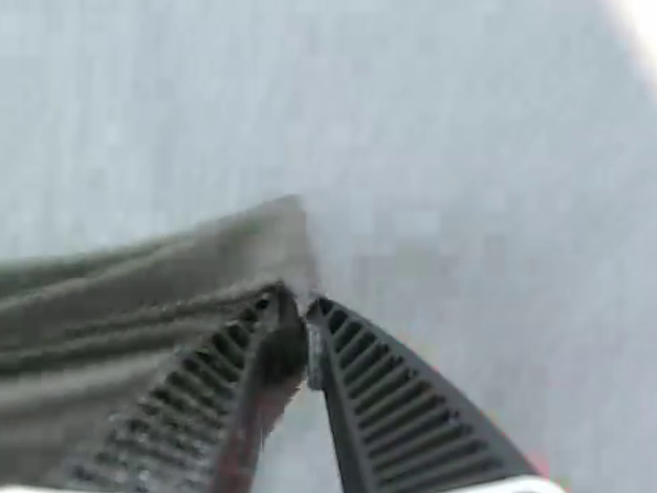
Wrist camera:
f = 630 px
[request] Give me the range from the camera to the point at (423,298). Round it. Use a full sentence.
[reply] The point at (423,298) sits 36 cm from the camera.
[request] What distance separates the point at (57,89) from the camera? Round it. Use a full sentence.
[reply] In this image, the depth of the point at (57,89) is roughly 40 cm.
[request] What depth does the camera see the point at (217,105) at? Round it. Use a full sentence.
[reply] From the viewpoint of this photo, the point at (217,105) is 40 cm away.
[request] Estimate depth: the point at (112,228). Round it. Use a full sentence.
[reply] Along the camera's viewing axis, the point at (112,228) is 36 cm out.
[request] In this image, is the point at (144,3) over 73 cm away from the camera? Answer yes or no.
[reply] no
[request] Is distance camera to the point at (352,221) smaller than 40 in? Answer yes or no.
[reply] yes
